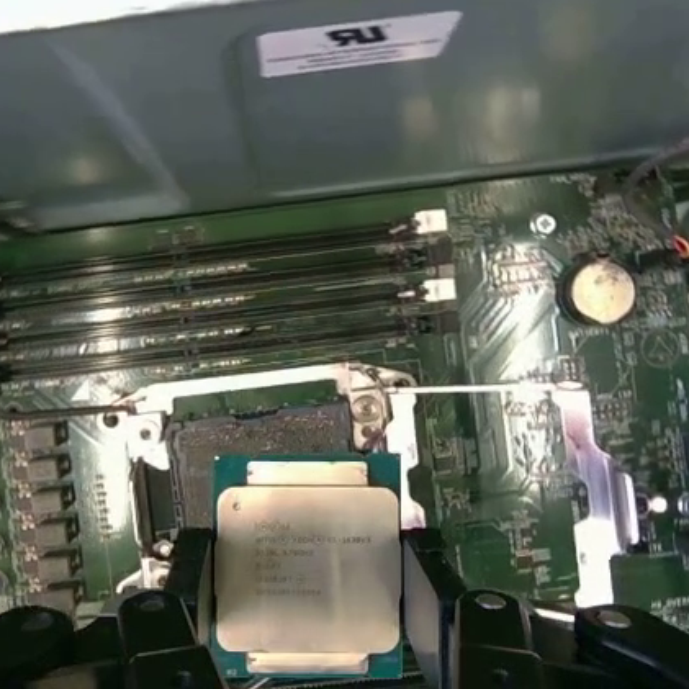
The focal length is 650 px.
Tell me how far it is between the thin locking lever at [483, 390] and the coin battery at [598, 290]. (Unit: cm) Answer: 4.7 cm
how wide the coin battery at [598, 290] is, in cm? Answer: 2.3 cm
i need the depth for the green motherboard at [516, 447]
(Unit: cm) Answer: 20.8 cm
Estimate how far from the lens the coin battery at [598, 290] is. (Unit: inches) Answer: 8.0 in
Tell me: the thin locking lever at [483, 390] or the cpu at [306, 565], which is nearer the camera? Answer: the cpu
